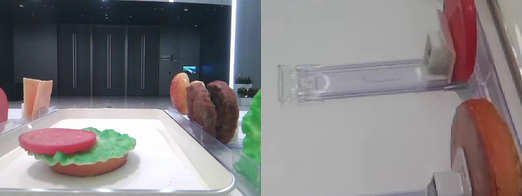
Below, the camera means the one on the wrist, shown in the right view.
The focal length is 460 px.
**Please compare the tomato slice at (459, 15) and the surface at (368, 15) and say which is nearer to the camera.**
It's the tomato slice at (459, 15).

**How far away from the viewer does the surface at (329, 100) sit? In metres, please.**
The depth is 0.388 metres.

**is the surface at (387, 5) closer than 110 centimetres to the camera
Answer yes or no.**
yes

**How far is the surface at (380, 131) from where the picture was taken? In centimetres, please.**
Looks like 37.1 centimetres.

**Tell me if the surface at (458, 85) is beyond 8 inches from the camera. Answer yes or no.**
yes

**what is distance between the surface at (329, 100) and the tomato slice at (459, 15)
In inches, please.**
5.0 inches

